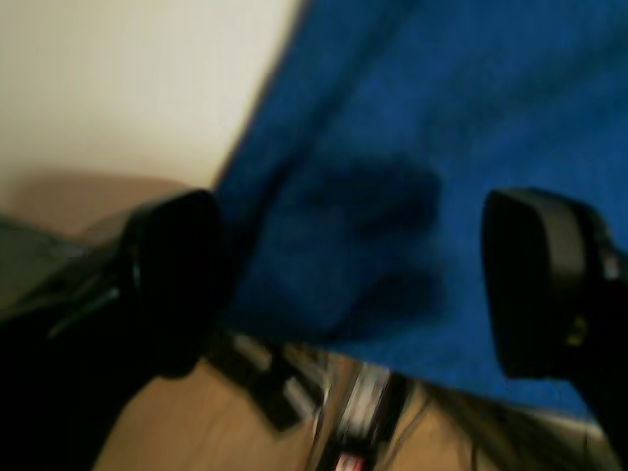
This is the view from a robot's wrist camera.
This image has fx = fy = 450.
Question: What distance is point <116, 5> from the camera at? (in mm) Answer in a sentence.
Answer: The depth of point <116, 5> is 113 millimetres.

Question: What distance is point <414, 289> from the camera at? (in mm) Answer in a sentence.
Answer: The depth of point <414, 289> is 136 millimetres.

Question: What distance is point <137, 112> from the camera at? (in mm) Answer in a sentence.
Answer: The depth of point <137, 112> is 116 millimetres.

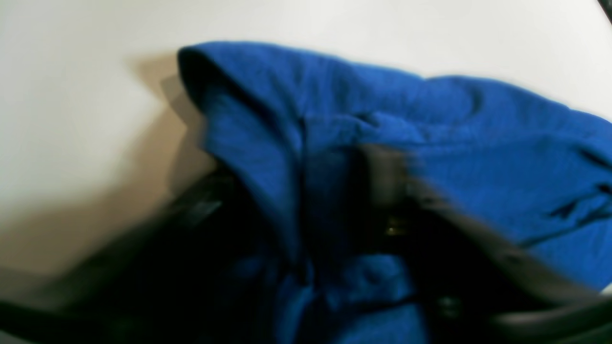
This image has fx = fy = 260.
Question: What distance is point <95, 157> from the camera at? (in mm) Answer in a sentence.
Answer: The depth of point <95, 157> is 93 millimetres.

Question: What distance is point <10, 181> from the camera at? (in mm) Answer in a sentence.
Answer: The depth of point <10, 181> is 85 millimetres.

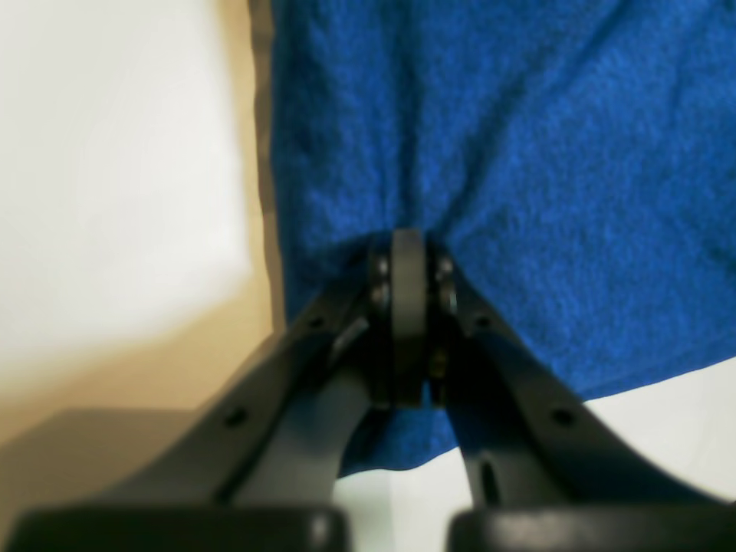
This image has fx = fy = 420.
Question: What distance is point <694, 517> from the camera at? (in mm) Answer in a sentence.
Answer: The depth of point <694, 517> is 36 millimetres.

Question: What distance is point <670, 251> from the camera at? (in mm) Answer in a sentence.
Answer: The depth of point <670, 251> is 149 millimetres.

